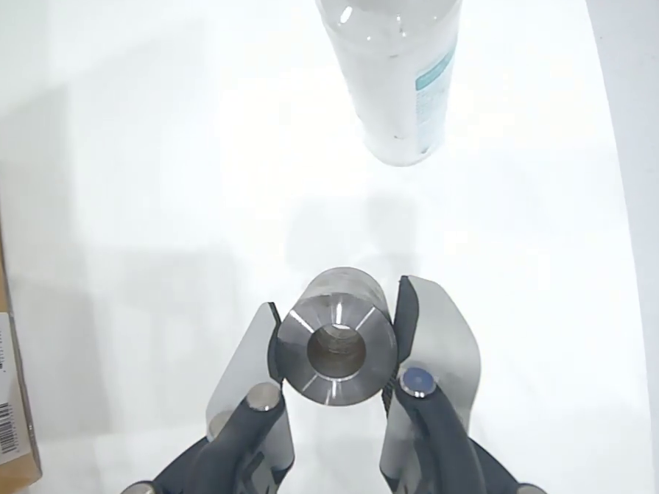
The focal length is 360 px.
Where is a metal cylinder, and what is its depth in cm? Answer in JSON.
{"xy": [336, 347], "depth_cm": 10.7}
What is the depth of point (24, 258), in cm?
22.5
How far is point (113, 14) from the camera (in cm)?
20.3
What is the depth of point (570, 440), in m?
0.162
